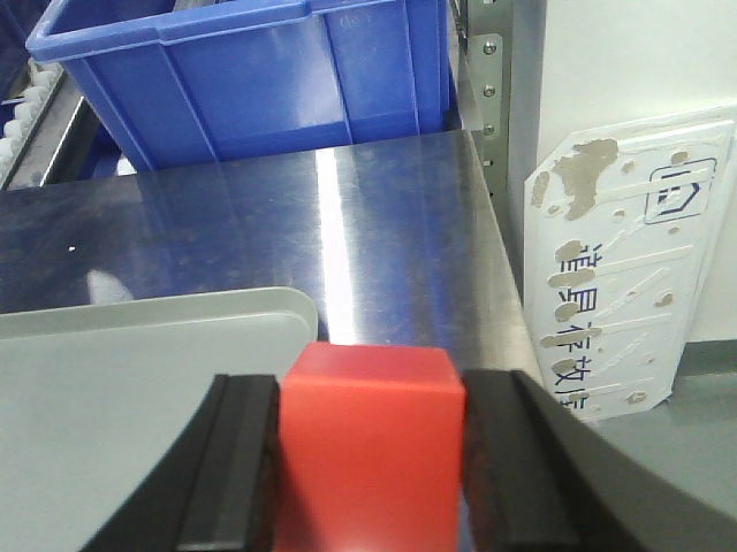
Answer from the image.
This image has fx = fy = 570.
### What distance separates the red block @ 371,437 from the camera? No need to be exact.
About 0.10 m.

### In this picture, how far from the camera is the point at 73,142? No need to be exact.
About 0.67 m.

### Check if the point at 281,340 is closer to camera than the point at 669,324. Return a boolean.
True

